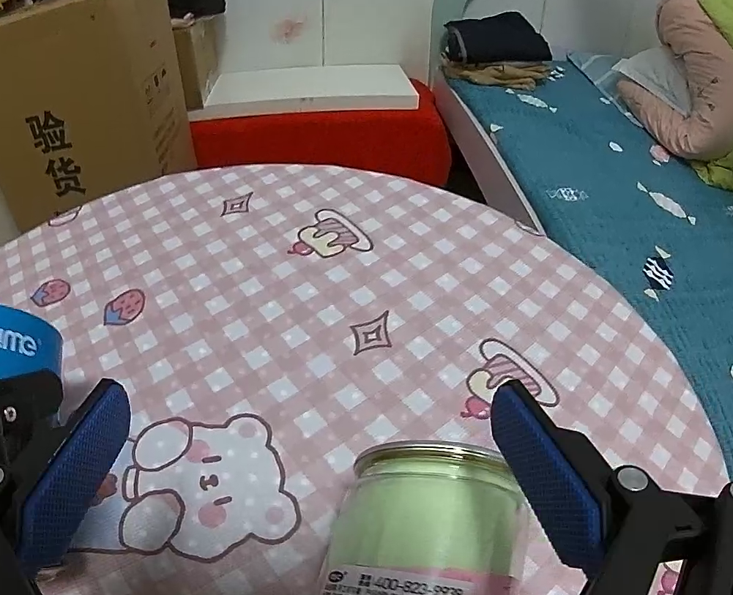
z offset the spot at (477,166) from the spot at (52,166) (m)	0.318
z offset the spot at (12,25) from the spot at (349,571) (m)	0.427
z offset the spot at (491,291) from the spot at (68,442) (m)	0.201
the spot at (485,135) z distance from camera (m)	1.056
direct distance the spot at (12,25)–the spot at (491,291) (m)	0.941
